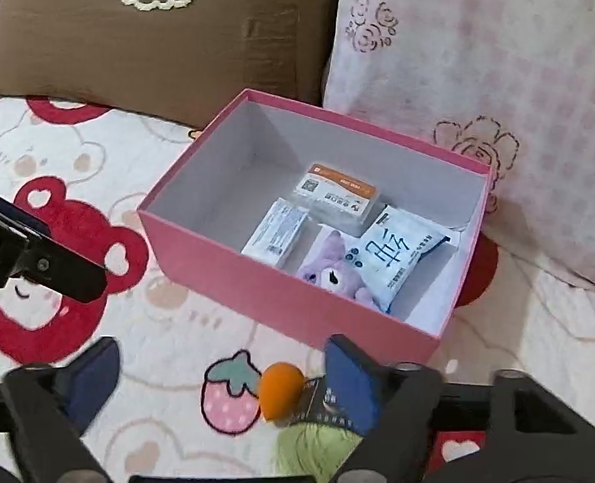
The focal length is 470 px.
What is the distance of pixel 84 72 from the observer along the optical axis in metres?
0.607

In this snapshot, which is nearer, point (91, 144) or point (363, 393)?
point (363, 393)

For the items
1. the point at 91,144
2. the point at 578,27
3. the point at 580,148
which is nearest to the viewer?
the point at 578,27

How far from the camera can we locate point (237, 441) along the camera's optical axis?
0.379 m

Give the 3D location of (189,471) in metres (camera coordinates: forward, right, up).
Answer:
(0.359, -0.085, -0.195)

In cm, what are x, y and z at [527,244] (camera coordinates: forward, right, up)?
(48.8, 25.9, -0.3)

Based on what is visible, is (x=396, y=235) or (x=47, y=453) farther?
(x=396, y=235)

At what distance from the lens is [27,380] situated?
0.080 metres

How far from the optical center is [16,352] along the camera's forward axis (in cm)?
41.4

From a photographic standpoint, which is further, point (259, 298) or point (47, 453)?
point (259, 298)

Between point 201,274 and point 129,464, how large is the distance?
18.5cm

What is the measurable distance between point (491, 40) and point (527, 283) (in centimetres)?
25.1

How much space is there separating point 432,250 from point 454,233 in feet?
0.167

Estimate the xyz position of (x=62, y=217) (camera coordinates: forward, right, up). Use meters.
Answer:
(0.529, -0.285, 0.030)

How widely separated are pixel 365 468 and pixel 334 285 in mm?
369

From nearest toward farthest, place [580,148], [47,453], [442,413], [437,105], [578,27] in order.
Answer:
[47,453] < [442,413] < [578,27] < [580,148] < [437,105]

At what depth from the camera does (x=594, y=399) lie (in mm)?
382

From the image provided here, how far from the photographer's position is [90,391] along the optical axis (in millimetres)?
97

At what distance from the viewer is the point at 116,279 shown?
478 millimetres

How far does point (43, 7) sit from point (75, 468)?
74.5 cm

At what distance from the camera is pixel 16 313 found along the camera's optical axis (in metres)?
0.442

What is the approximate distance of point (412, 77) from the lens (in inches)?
17.75

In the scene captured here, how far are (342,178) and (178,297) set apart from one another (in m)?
0.217
